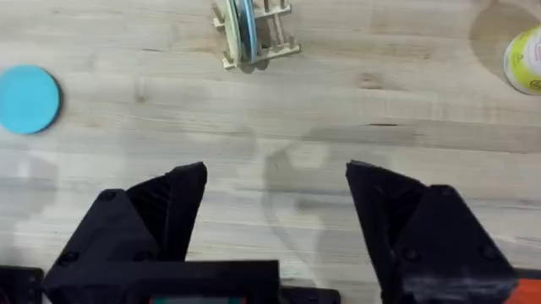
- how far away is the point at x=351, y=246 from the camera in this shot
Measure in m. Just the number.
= 0.509
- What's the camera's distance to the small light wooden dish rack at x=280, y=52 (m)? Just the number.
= 0.498
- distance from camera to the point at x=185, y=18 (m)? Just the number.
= 0.519
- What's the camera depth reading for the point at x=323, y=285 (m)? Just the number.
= 0.509
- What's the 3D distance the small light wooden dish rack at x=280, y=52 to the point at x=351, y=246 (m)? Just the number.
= 0.337
